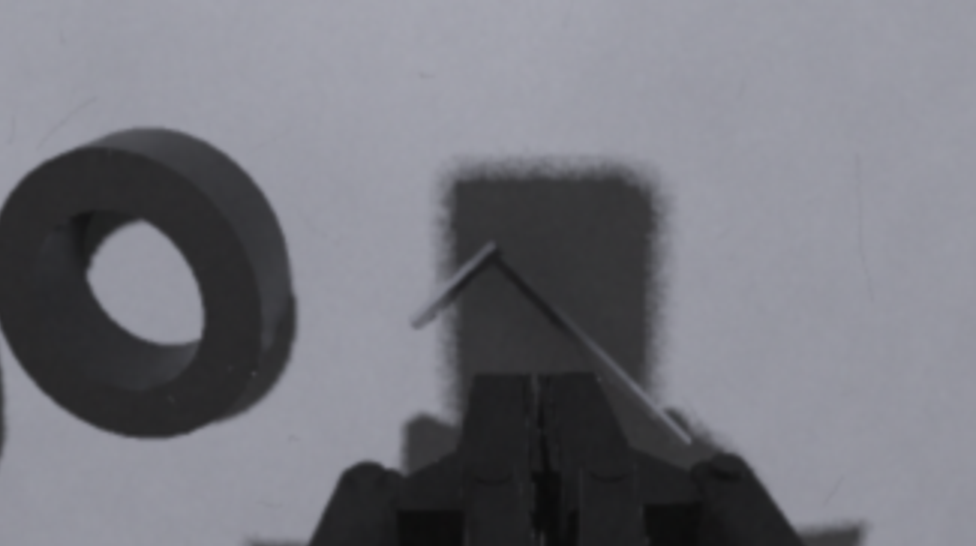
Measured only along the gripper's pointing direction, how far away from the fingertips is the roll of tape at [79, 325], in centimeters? About 0.7cm, forward only.
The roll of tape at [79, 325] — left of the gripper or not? yes
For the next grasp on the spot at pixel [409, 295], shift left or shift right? I'm going with left.
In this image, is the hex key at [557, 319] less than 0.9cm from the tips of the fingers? no
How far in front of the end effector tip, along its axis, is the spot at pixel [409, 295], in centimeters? 1.6cm ahead.
